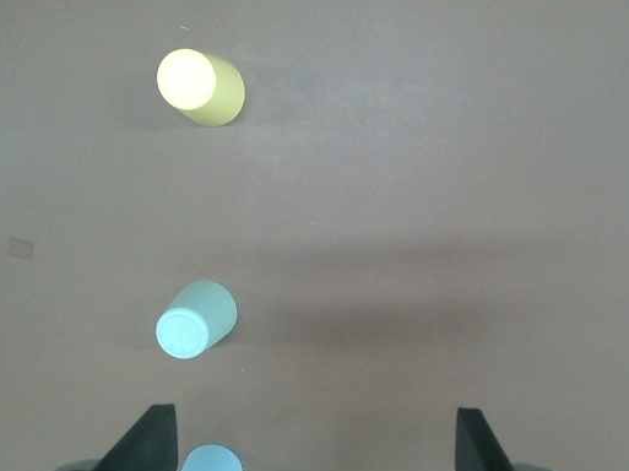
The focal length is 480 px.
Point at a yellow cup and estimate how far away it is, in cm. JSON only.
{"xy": [198, 84], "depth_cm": 45.0}
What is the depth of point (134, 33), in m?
0.524
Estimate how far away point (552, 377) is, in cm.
58.3
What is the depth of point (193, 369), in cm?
58.8
